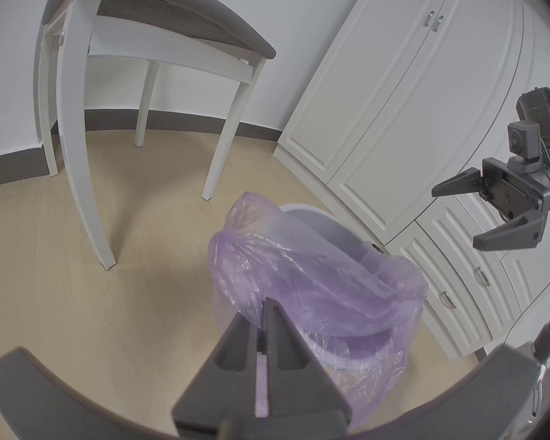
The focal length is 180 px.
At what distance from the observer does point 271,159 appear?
996 mm

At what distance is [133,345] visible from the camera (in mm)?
200

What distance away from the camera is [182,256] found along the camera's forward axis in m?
0.363

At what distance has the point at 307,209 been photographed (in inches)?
10.98

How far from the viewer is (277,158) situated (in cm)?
104.5

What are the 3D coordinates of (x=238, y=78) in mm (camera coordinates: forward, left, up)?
(267, 64, 268)

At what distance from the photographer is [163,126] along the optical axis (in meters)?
0.657

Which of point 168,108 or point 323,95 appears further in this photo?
point 323,95

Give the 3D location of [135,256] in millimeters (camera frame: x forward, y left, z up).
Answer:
(300, 291, -83)

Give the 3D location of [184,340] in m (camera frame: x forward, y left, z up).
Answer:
(0.255, 0.157, -0.222)

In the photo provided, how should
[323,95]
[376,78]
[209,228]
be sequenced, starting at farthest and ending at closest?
[323,95] > [376,78] > [209,228]

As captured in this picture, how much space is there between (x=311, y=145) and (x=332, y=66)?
424 mm

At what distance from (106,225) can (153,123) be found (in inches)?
22.71

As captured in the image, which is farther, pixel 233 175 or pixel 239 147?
pixel 239 147

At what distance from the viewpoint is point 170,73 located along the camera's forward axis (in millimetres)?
501

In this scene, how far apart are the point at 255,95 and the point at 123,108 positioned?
0.696 metres

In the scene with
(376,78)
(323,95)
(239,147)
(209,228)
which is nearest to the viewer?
(209,228)

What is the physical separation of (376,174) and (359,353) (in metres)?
0.742

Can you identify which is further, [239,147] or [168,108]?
[239,147]

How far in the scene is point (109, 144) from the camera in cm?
44.4

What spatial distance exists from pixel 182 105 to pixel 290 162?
652 millimetres

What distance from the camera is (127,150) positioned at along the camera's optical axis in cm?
47.6

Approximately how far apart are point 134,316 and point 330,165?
0.910 meters
